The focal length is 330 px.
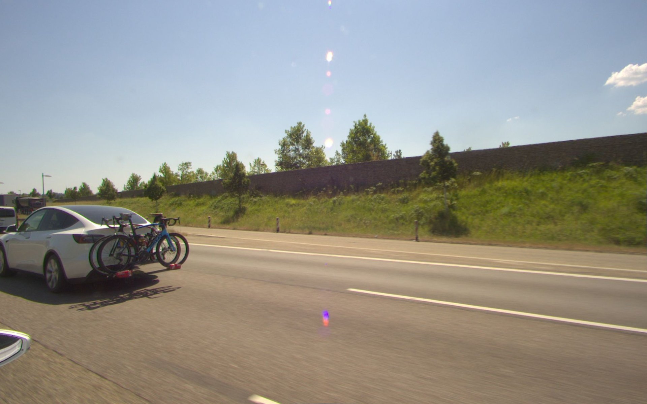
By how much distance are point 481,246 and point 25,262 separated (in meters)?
15.6

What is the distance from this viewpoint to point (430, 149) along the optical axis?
72.0 feet

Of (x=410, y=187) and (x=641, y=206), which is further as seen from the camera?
(x=410, y=187)

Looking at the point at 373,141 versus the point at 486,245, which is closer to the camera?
the point at 486,245

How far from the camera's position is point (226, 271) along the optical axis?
8196mm

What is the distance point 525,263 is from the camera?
31.7 feet

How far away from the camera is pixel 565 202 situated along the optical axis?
18.4 metres

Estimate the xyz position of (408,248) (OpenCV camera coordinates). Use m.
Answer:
(3.49, 1.59, 13.61)

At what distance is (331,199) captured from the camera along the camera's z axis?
30.1 meters

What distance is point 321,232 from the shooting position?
21963mm

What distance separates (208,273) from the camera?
7.91 metres

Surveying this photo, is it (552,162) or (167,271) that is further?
(552,162)

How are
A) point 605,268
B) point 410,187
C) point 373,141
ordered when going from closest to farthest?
point 605,268
point 410,187
point 373,141

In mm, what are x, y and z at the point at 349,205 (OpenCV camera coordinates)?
(2158, -232, 27386)

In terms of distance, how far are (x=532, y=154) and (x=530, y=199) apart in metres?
4.01

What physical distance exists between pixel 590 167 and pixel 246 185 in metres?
29.5

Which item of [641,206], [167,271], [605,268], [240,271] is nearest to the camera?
[167,271]

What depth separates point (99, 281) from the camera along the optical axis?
550 centimetres

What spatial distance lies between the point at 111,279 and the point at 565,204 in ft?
69.7

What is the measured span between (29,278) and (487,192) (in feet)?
74.4

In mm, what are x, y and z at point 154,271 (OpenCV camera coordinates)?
(-2861, 1035, 5586)

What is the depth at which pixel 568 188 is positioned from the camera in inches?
762

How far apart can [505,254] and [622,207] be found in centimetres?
977
